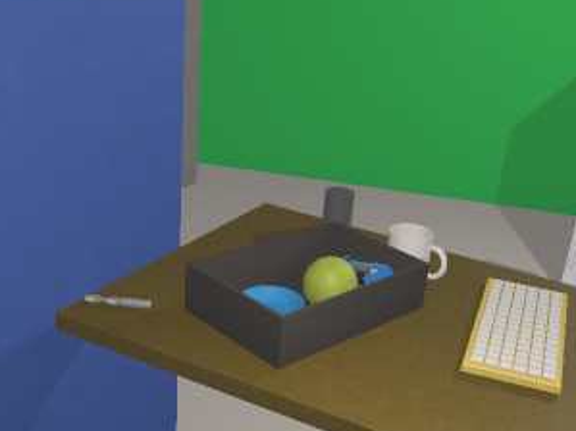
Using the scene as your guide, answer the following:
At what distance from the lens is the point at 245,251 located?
46.05 inches

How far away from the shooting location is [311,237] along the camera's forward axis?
1.26 meters

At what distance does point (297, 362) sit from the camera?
3.339 feet

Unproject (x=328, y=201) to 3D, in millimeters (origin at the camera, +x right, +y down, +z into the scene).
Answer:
(74, -25, 1429)

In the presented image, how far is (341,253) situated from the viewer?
1.29m

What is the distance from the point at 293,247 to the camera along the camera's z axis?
124.1cm

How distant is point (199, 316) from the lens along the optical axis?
1.11 metres

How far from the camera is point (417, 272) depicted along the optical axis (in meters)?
1.15

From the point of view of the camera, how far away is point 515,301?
1201mm

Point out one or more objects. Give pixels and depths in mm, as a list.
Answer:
- keyboard (519, 335): 1102 mm

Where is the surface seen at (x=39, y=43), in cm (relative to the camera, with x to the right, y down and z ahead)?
(-37.9, -26.1, 125.1)
